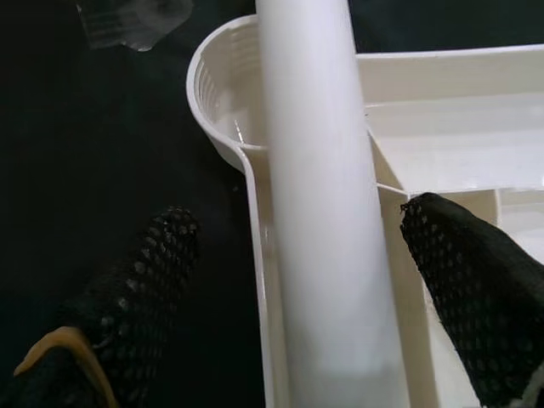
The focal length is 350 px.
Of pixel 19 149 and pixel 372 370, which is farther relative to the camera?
pixel 19 149

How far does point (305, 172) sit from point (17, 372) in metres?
0.076

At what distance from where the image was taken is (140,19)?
179mm

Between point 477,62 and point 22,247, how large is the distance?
0.719ft

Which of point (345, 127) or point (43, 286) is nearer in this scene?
point (345, 127)

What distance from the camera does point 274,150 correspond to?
106 millimetres

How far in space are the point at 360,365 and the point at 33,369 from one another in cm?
7.0

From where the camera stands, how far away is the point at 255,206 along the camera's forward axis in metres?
0.112

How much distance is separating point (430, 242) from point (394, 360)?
3.3 cm

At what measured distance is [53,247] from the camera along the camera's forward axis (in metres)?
0.154

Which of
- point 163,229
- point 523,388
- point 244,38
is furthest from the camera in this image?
point 244,38

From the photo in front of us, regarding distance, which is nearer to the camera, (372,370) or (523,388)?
(523,388)

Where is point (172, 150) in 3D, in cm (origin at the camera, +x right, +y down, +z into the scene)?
(-4.9, -2.3, 16.6)

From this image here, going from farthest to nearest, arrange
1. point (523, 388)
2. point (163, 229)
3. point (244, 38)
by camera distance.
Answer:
1. point (244, 38)
2. point (163, 229)
3. point (523, 388)

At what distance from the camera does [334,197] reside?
0.095m

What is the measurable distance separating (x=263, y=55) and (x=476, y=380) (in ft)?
0.350

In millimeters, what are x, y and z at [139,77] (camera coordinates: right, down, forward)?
(-69, -62, 175)

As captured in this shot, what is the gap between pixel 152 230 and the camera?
0.081 m

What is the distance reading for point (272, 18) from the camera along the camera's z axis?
112 mm

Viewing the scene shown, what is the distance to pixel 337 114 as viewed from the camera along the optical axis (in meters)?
0.103

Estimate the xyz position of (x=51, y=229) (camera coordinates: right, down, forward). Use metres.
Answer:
(-0.104, 0.016, 0.156)

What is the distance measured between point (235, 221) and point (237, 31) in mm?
81

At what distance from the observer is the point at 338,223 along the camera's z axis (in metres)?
0.092
